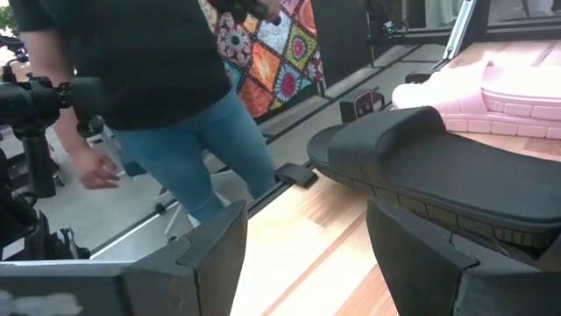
person (x, y): (175, 88)
the surface at (323, 91) camera depth: 289.4 cm
closer to camera (the surface at (397, 219) vs the surface at (392, 199)): The surface at (397, 219)
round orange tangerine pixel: No round orange tangerine in view
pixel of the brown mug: No brown mug in view
the surface at (230, 218) distance from the black slide at pixel (438, 167): 21.2 cm
